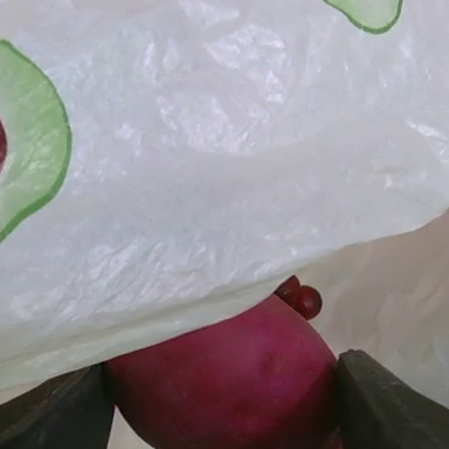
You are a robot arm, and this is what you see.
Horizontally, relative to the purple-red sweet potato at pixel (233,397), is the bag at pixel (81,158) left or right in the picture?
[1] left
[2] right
1
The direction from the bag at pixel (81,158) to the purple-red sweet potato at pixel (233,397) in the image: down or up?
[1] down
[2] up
1
